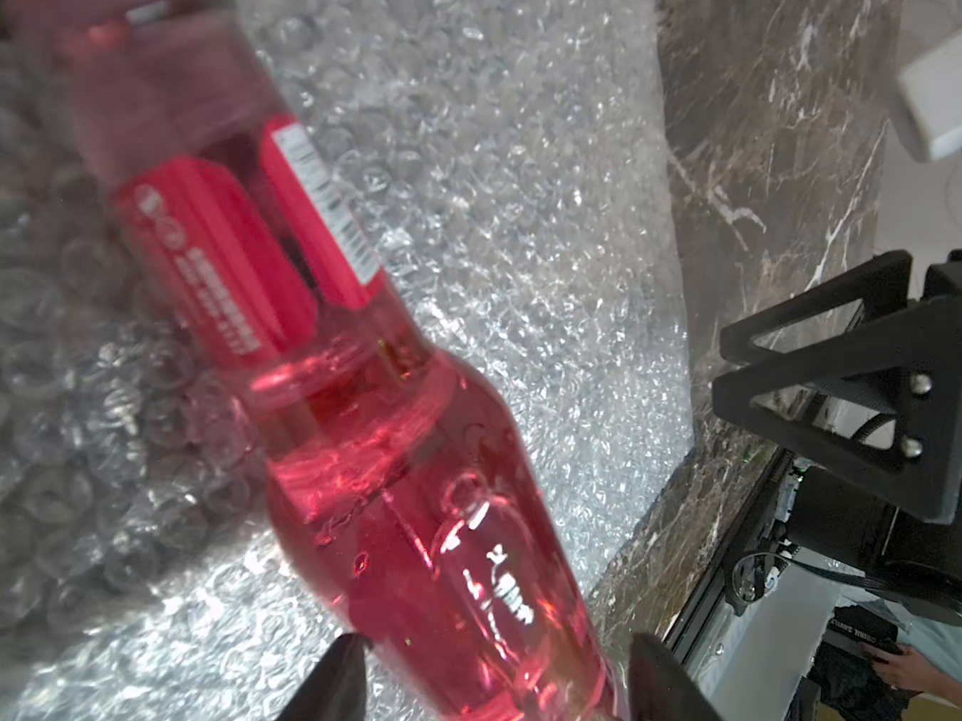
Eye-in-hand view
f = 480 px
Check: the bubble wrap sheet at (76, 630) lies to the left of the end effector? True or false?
true
